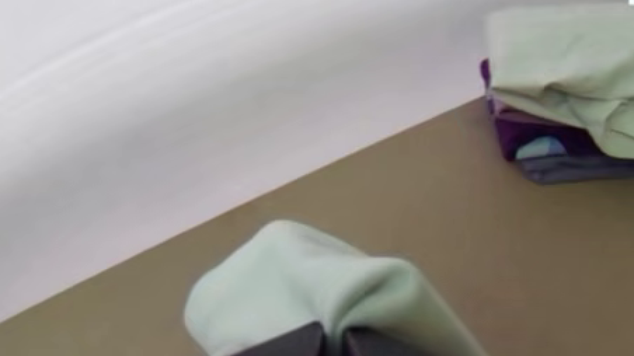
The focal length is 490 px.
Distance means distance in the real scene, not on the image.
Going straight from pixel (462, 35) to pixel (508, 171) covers 225 millimeters.
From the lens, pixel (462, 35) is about 621 millimeters away.
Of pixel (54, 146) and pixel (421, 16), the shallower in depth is pixel (54, 146).
